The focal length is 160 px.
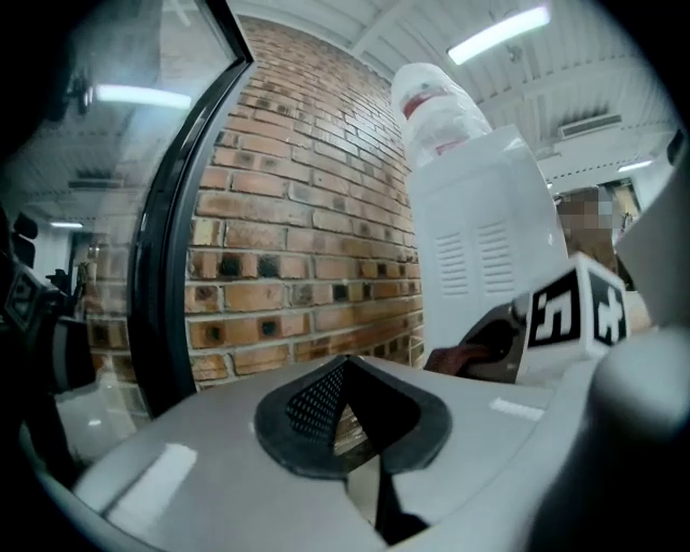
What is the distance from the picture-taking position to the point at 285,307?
31.5 centimetres

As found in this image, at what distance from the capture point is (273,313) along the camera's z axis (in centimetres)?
30.0

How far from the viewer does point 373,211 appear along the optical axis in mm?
498

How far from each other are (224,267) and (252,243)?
0.071 metres

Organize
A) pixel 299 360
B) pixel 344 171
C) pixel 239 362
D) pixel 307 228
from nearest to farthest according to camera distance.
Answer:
pixel 239 362 → pixel 299 360 → pixel 307 228 → pixel 344 171

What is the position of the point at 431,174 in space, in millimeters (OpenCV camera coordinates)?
(191, -224, 295)

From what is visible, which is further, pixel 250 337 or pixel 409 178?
pixel 409 178

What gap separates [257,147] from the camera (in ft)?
0.979

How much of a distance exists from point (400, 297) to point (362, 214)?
29.6cm

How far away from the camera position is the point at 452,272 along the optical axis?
0.911 ft

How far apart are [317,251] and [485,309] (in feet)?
1.170

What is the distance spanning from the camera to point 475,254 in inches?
9.48

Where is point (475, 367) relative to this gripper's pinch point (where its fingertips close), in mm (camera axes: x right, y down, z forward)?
(148, 54, 36)

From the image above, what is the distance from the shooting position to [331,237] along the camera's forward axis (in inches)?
15.53

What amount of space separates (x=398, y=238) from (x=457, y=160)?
330 millimetres

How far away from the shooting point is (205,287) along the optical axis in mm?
234

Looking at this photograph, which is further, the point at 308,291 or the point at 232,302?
the point at 308,291

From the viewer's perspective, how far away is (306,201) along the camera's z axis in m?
0.365

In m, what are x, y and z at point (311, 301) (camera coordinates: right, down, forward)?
(-0.072, 0.054, 0.348)

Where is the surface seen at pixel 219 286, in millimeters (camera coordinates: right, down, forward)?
(-222, 17, 249)

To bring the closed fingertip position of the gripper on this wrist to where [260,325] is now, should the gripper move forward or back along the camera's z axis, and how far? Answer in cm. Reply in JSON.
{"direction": "forward", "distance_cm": 17.3}

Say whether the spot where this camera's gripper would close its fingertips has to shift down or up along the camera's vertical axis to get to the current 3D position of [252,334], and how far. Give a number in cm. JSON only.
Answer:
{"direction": "down", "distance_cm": 5.6}

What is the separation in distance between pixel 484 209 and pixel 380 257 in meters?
0.307

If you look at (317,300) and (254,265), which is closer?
(254,265)

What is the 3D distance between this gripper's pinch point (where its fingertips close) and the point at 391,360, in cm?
44.9

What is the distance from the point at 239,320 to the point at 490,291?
17.49 inches

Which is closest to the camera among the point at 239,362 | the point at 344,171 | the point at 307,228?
the point at 239,362
